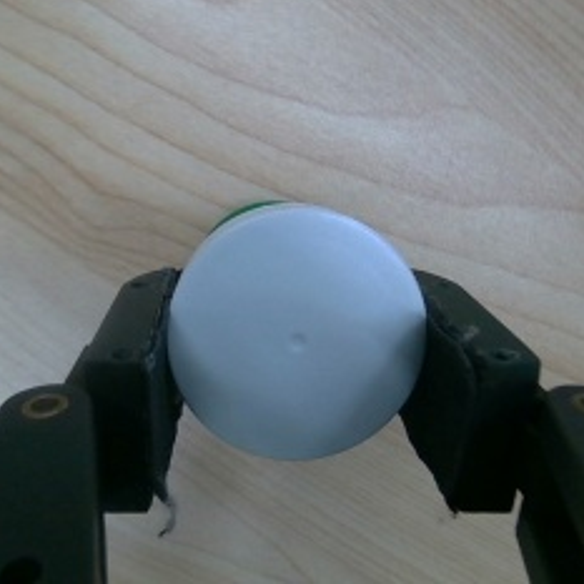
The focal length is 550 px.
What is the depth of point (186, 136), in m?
0.137
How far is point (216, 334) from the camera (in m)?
0.082
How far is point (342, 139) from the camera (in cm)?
13.7
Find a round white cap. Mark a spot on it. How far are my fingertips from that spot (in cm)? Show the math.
Where the fingertips would meet: at (285, 314), depth ≈ 11.2 cm
Round white cap: at (297, 304), depth ≈ 8.1 cm
Forward = object depth - fingertip depth = 8.1 - 11.2 = -3.1 cm
Right of the fingertips ≈ -0.1 cm
Down from the fingertips ≈ -0.3 cm
Total distance = √(forward² + right² + down²) = √((-3.1)² + (-0.1)² + (-0.3)²) = 3.1 cm
